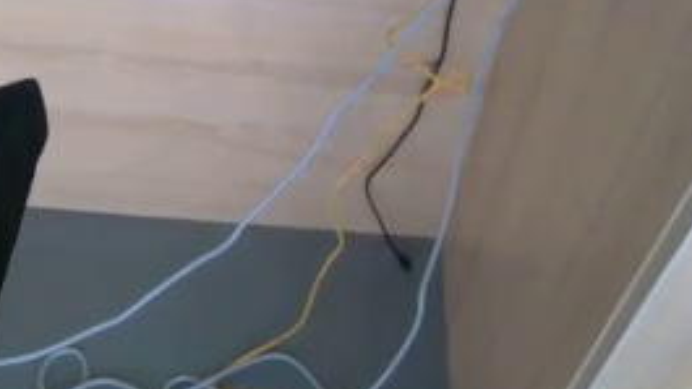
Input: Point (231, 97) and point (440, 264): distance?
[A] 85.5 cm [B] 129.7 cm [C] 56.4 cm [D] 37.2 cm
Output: [D] 37.2 cm
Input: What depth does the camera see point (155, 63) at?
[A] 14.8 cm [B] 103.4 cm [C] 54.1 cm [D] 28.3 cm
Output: [B] 103.4 cm
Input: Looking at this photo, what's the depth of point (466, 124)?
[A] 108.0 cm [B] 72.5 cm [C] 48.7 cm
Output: [A] 108.0 cm
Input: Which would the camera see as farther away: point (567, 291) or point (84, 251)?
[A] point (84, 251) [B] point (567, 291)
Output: [A] point (84, 251)
